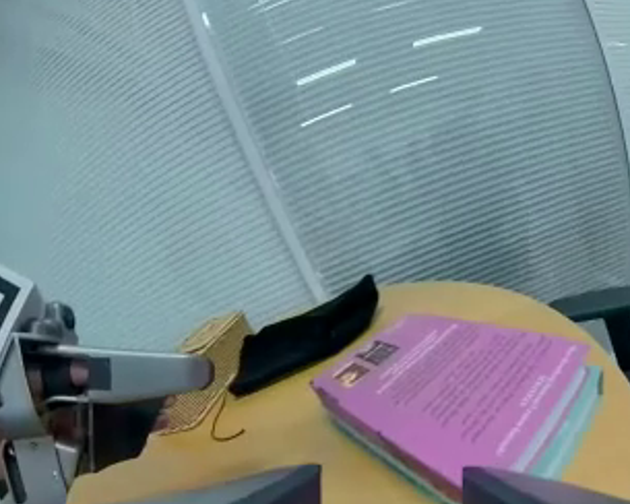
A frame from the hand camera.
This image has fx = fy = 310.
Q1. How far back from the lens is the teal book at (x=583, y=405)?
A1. 16.6 centimetres.

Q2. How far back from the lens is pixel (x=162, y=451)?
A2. 46.2 centimetres.

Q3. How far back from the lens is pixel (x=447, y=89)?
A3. 73.7 centimetres.

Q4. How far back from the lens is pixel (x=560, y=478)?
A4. 14.4 centimetres.

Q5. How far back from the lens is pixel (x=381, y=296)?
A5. 67.1 centimetres.

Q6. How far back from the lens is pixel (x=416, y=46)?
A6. 72.5 centimetres.

